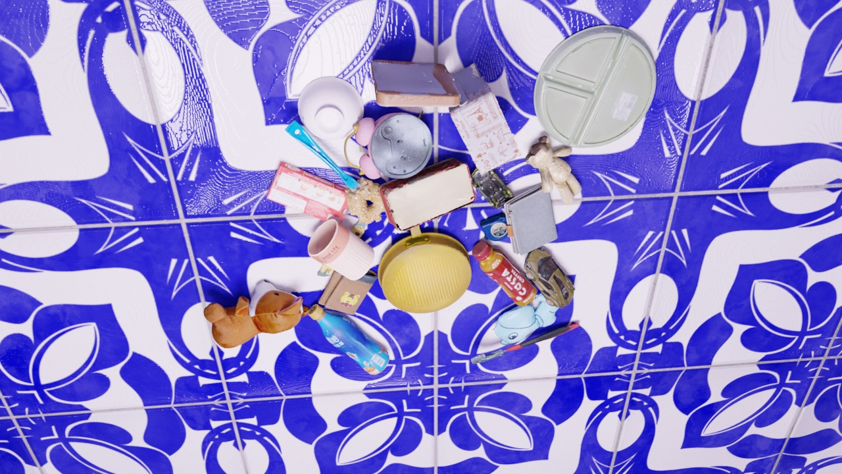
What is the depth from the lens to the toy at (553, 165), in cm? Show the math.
Opposite edges: (539, 138), (573, 199)
Physical size parallel to the image plane: about 13.5 cm
Size in the image = sqrt((573 - 539)^2 + (199 - 138)^2) = 70 px
Focal length: about 600 px
Distance = focal length * physical size / size in the image = 600 * 13.5 / 70 = 115.7 cm
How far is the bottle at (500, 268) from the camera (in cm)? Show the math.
Opposite edges: (475, 243), (531, 302)
Physical size parallel to the image plane: about 17.1 cm
Size in the image = sqrt((531 - 475)^2 + (302 - 243)^2) = 81 px
Distance = focal length * physical size / size in the image = 600 * 17.1 / 81 = 126.7 cm
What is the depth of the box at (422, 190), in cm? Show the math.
Opposite edges: (385, 211), (471, 177)
Physical size parallel to the image plane: about 17.2 cm
Size in the image = sqrt((471 - 385)^2 + (211 - 177)^2) = 92 px
Distance = focal length * physical size / size in the image = 600 * 17.2 / 92 = 112.2 cm
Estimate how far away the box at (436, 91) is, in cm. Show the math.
Opposite edges: (372, 61), (517, 156)
Physical size parallel to the image plane: about 29.1 cm
Size in the image = sqrt((517 - 372)^2 + (156 - 61)^2) = 173 px
Distance = focal length * physical size / size in the image = 600 * 29.1 / 173 = 100.9 cm
